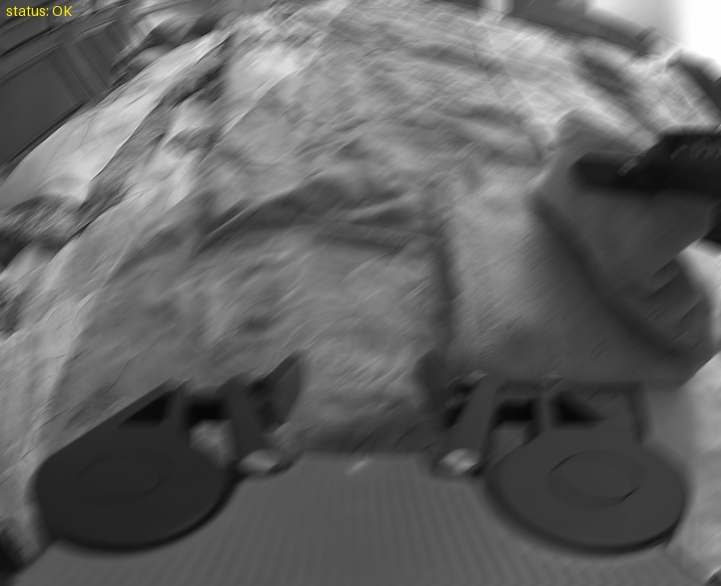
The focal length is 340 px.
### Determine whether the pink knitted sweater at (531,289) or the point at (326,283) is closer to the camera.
The pink knitted sweater at (531,289).

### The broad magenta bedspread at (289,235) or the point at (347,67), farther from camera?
The point at (347,67).

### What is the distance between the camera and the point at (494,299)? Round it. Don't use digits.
Seven inches.

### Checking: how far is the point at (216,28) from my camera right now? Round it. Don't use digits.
Twenty-seven inches.

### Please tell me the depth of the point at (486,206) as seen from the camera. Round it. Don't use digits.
Ten inches.

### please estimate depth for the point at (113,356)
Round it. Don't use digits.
Eight inches.

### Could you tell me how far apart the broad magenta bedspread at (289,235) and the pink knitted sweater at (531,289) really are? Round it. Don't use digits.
Eight inches.

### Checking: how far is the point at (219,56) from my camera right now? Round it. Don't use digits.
Twenty-four inches.

